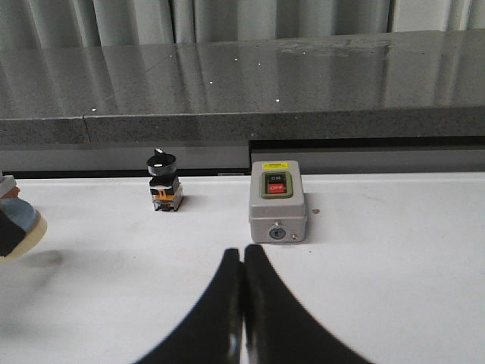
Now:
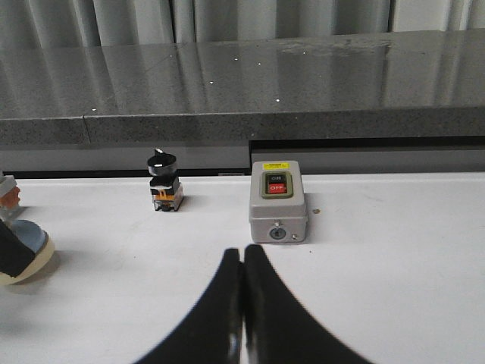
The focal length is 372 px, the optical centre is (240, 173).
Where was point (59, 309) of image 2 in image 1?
[58, 309]
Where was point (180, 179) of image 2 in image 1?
[180, 179]
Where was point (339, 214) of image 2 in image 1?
[339, 214]
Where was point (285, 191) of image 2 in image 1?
[284, 191]
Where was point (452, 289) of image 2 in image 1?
[453, 289]
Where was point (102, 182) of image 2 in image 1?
[102, 182]
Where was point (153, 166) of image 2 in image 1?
[153, 166]
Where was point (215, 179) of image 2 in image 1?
[215, 179]
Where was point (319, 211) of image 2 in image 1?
[319, 211]
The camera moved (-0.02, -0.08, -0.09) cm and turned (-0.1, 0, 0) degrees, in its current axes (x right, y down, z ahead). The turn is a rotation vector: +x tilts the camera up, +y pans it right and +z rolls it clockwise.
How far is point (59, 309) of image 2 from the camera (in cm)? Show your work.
Same point in image 1: (58, 309)
Lens distortion: small
With the camera's turn undone = (58, 309) rotated by (0.1, 0, 0) degrees = (58, 308)
Parallax in x = 58 - 59 = -1 px, too small to triangulate
Depth ≈ 33.6 cm
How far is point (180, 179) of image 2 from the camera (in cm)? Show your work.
Same point in image 1: (180, 179)
Lens distortion: small
With the camera's turn undone = (180, 179) rotated by (0.1, 0, 0) degrees = (180, 178)
Parallax in y = 178 - 179 = -1 px, too small to triangulate
Depth ≈ 53.7 cm
